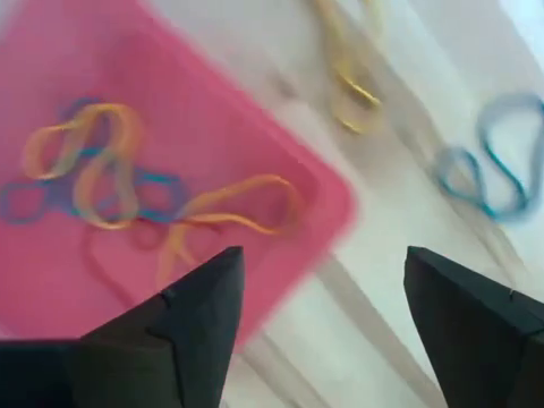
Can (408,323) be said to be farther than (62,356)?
Yes

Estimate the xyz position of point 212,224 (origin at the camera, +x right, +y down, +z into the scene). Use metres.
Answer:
(-0.040, 0.014, 0.252)

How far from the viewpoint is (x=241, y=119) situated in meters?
0.240

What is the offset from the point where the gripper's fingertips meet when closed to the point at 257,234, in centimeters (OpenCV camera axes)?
(-2.7, 0.2, 14.3)

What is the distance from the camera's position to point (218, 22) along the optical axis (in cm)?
23.1

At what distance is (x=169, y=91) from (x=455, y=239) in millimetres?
213

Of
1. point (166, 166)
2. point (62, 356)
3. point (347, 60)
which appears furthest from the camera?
point (166, 166)

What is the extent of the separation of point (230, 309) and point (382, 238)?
0.582ft

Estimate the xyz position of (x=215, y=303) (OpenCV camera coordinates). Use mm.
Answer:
(-11, 21, 77)

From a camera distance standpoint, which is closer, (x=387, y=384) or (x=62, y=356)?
(x=62, y=356)

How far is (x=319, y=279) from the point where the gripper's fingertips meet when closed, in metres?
0.150

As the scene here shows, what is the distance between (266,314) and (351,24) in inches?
7.87

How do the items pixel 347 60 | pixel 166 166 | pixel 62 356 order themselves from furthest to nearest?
pixel 166 166 > pixel 347 60 > pixel 62 356

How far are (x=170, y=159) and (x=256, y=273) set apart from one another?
0.096 metres

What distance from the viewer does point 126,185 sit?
0.253m

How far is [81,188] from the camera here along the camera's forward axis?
0.256 metres

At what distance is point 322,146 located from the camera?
23.9 centimetres

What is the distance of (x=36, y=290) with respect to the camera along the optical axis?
0.888 feet

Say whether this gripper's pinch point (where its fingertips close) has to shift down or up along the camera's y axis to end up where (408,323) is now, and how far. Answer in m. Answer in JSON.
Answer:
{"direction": "down", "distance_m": 0.066}

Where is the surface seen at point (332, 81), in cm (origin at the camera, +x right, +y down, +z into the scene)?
(3.9, -7.8, 23.1)

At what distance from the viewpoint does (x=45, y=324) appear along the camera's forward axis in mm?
274

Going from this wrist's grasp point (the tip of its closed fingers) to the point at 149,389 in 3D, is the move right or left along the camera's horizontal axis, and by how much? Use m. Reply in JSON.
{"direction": "left", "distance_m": 0.034}

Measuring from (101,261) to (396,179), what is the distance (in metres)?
0.209

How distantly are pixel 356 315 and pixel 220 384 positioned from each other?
189 millimetres

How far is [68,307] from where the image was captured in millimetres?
271

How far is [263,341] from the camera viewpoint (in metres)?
0.265

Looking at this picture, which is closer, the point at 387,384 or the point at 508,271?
the point at 508,271
